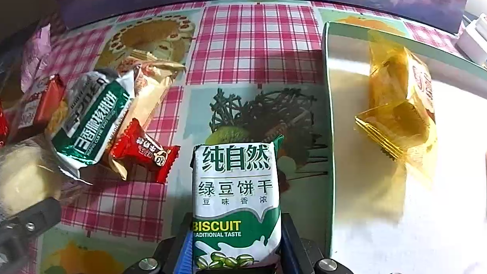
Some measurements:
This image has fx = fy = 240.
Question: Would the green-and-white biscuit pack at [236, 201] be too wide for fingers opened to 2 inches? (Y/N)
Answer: N

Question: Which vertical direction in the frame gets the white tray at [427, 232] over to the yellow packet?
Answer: up

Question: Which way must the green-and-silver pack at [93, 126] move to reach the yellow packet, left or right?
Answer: right

